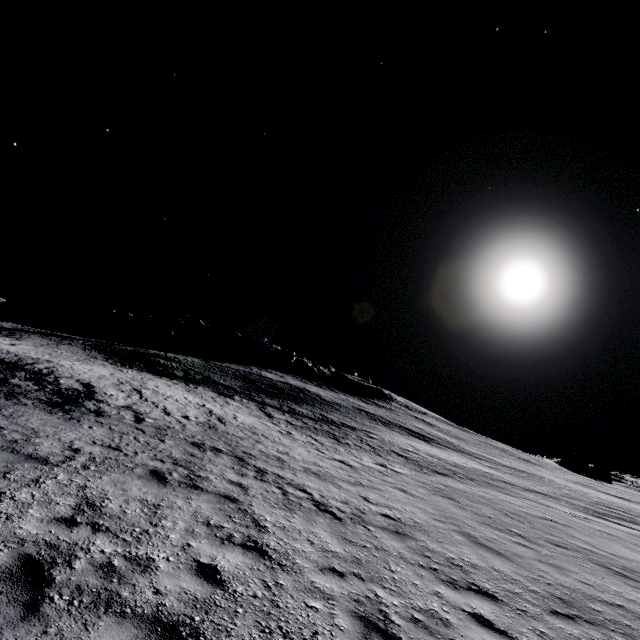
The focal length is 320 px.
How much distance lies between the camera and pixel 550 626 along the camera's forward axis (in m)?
5.09

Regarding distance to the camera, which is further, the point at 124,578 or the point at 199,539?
the point at 199,539

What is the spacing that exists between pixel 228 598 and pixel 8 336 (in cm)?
3934

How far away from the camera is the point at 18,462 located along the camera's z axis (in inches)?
253

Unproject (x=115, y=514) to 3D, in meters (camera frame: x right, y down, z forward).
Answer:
(-3.38, 3.21, 5.28)

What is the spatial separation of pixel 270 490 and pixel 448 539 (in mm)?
4668

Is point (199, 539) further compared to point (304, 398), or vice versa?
point (304, 398)

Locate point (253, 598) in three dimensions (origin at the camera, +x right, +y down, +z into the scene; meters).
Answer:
(-0.84, 3.51, 4.04)

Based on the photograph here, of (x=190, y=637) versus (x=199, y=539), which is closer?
(x=190, y=637)

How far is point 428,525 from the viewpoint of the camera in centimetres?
880

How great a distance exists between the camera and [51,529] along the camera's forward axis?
4.46 metres

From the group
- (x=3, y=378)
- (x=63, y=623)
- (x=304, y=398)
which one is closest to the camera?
(x=63, y=623)

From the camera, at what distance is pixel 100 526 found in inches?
190

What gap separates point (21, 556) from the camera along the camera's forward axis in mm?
3789

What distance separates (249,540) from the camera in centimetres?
550

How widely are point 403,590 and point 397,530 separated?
288 cm

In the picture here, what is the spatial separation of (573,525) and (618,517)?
12.2m

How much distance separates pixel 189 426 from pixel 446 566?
39.6 ft

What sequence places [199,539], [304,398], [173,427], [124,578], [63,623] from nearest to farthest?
[63,623] < [124,578] < [199,539] < [173,427] < [304,398]

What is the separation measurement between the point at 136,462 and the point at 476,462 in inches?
1311

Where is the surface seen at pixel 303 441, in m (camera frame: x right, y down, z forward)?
(-0.97, 7.16, 18.86)

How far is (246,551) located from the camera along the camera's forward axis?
16.8 feet

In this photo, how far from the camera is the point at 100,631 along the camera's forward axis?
3041 mm
